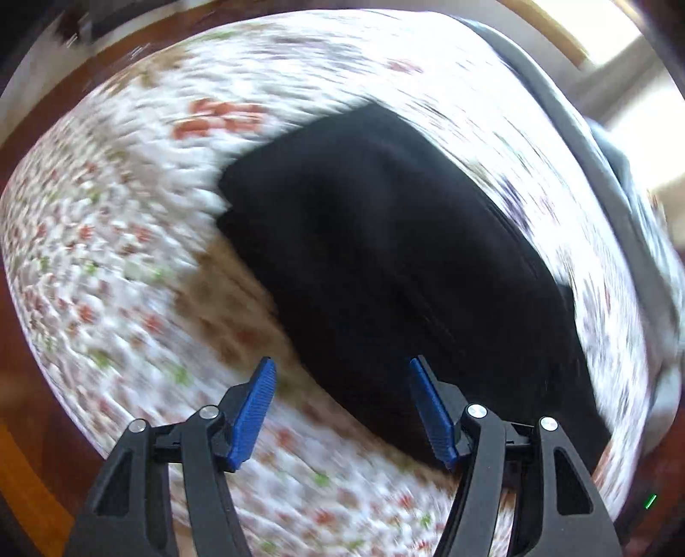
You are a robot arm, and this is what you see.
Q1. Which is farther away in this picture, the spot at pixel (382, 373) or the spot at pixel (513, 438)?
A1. the spot at pixel (382, 373)

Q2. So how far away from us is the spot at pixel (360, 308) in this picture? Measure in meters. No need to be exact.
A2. 0.14 m

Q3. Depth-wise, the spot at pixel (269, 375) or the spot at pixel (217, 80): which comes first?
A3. the spot at pixel (269, 375)

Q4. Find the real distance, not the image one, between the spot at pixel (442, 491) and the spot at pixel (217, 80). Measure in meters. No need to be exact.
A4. 0.41 m

